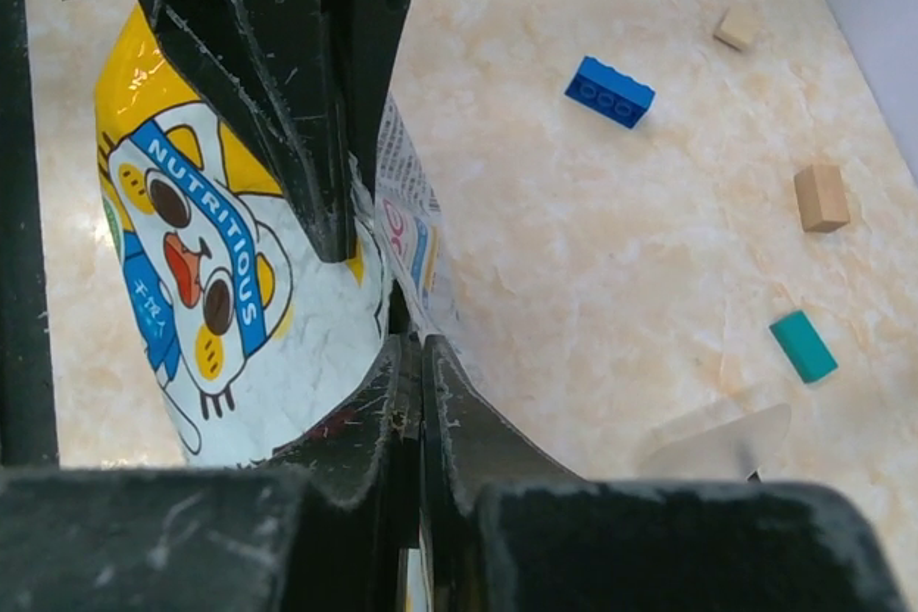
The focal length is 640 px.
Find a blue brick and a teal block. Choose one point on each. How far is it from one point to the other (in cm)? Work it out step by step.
Blue brick: at (603, 89), depth ≈ 50.2 cm
Teal block: at (798, 339), depth ≈ 47.8 cm
Offset in the image plane ≈ 24.1 cm
Depth offset = 50.2 − 47.8 = 2.4 cm
Distance = √(offset in the image plane² + depth offset²) = √(24.1² + 2.4²) = 24.2 cm
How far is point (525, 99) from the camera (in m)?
0.522
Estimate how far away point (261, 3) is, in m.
0.118
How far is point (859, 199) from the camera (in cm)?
54.2
